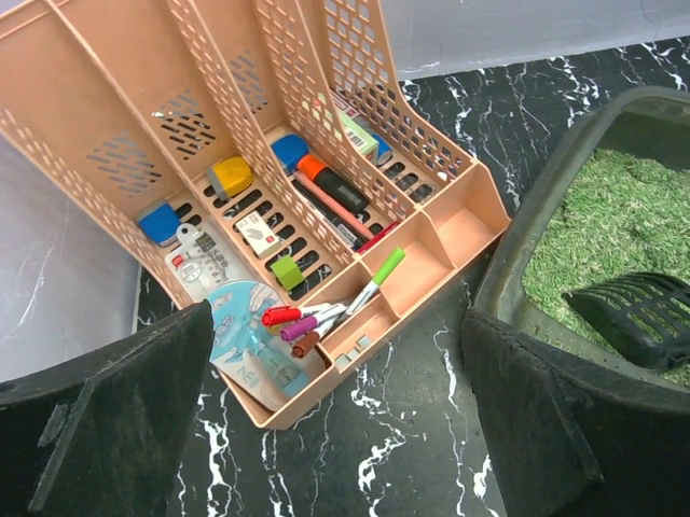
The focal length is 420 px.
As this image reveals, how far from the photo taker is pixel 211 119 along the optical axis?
49.3cm

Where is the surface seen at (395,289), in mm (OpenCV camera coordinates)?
(62, 30, 451)

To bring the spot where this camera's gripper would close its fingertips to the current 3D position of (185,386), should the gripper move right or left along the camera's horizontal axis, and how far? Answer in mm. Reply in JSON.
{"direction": "left", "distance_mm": 44}

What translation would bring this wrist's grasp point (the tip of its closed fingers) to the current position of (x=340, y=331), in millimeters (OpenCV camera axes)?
(5, 49, 264)

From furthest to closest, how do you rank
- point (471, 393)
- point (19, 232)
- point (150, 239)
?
point (150, 239)
point (471, 393)
point (19, 232)

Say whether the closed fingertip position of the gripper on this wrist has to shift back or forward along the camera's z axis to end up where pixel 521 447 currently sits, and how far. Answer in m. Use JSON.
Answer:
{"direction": "back", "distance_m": 0.051}

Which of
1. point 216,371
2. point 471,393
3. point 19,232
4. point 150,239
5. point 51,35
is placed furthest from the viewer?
point 150,239

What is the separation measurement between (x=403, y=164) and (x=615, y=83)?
1.031 ft

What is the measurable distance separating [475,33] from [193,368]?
601mm

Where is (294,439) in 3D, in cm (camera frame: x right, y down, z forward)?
(-4.3, 18.1, 42.6)

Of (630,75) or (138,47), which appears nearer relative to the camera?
(138,47)

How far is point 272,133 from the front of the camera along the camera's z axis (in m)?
0.566

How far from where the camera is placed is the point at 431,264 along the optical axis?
17.89 inches

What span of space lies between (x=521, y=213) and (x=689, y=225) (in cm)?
18.6

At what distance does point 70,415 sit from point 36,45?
0.374m

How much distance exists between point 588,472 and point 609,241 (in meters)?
0.454

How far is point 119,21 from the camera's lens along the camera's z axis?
0.360 meters

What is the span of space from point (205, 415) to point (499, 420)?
0.400 metres

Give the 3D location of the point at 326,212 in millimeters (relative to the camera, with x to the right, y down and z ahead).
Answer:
(-13, -58, 510)

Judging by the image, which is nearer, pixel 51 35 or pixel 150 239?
pixel 51 35

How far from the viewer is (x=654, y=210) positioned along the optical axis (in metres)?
0.448

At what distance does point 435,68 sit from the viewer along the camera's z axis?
60.4cm

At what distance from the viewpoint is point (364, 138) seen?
49.2 cm

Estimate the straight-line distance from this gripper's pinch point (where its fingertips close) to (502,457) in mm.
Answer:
68

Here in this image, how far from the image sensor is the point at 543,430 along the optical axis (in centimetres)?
8.7

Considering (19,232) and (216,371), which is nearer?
(19,232)

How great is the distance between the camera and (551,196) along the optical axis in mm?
403
